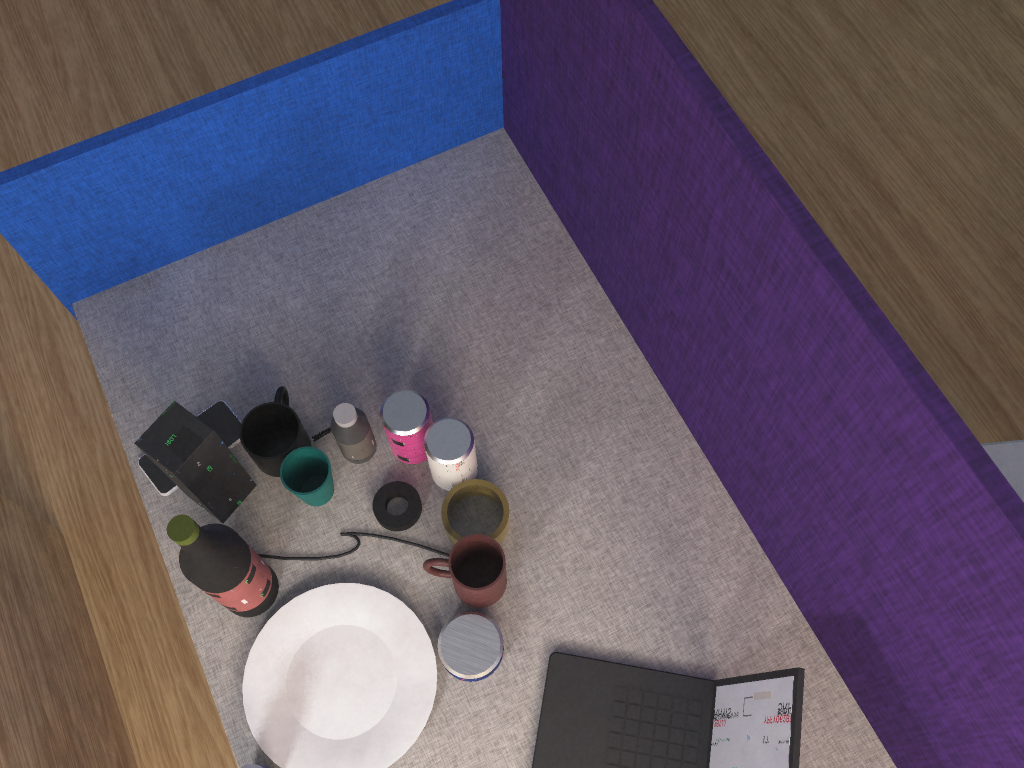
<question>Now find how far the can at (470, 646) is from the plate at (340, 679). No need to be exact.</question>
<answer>0.2 meters</answer>
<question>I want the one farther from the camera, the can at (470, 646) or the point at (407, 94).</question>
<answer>The point at (407, 94)</answer>
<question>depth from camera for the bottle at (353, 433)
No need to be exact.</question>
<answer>1.3 meters</answer>
